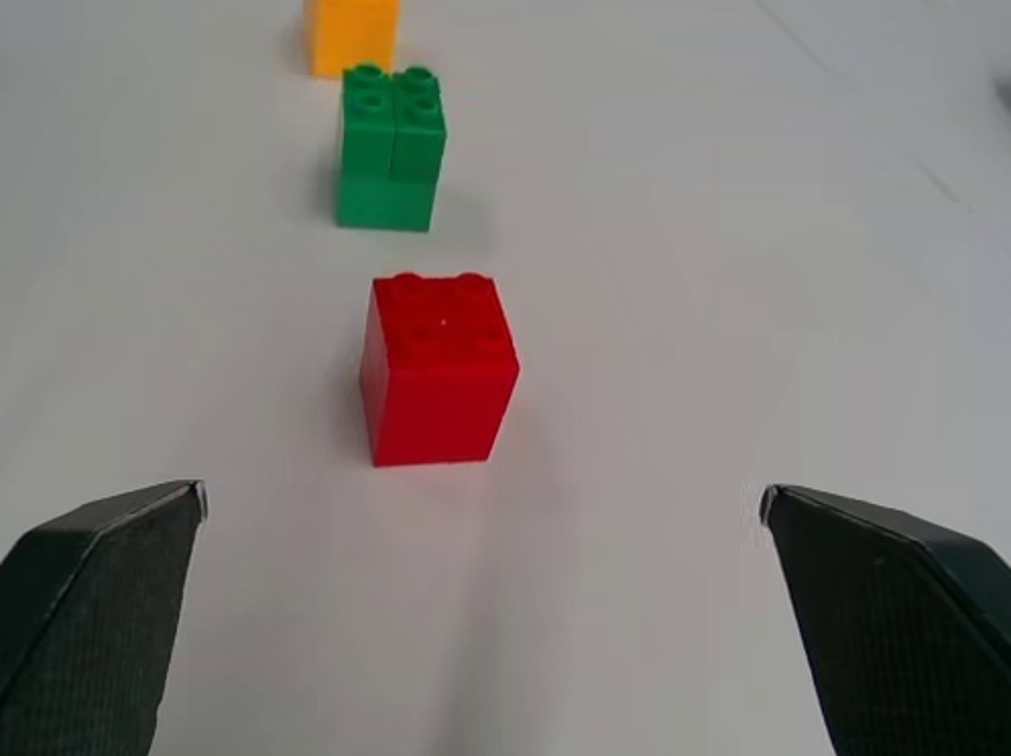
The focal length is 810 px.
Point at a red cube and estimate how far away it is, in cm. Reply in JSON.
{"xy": [440, 364], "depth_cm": 18.5}
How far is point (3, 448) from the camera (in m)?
0.195
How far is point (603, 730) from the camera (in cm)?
17.9
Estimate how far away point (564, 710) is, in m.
0.181
